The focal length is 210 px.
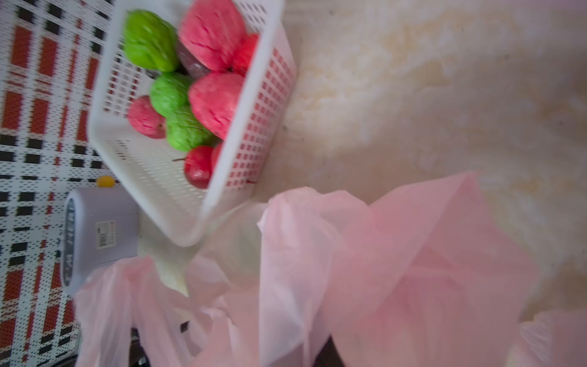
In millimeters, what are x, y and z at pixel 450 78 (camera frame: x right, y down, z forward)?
(148, -91, 193)

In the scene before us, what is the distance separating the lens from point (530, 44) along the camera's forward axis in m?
0.17

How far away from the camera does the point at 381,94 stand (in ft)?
0.73

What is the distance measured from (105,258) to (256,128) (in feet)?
1.42

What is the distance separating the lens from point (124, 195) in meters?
0.45

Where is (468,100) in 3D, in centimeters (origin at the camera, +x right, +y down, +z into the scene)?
(15.9, -6.9, 18.6)

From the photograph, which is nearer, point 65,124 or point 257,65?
point 257,65

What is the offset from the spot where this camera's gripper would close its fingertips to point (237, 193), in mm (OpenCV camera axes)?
(-68, -38, 157)

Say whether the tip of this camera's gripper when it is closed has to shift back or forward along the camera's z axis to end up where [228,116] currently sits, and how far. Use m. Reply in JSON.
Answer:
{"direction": "forward", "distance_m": 0.108}

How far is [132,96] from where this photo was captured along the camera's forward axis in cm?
38.2

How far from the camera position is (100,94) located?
356 mm

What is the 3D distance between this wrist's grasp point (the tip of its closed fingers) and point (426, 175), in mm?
174

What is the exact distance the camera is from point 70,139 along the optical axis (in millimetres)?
473

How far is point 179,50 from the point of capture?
28.6 cm

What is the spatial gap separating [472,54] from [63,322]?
0.98 meters

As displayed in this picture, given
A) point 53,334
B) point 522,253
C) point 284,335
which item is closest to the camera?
point 284,335

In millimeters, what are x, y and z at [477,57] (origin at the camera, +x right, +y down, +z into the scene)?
(166, -105, 184)

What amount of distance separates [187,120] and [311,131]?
174 mm

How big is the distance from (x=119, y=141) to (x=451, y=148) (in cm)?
47.5

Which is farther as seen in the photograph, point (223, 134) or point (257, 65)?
point (223, 134)

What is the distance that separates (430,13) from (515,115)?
0.12 meters

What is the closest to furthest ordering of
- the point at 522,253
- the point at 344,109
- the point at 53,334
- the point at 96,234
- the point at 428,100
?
1. the point at 522,253
2. the point at 428,100
3. the point at 344,109
4. the point at 96,234
5. the point at 53,334

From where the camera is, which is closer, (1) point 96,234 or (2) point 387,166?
(2) point 387,166

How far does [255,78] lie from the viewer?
179mm

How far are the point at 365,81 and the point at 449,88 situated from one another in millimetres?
80

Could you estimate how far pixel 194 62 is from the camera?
28.1cm

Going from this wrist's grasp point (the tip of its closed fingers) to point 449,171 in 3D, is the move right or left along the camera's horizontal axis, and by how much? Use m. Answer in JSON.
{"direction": "right", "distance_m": 0.144}
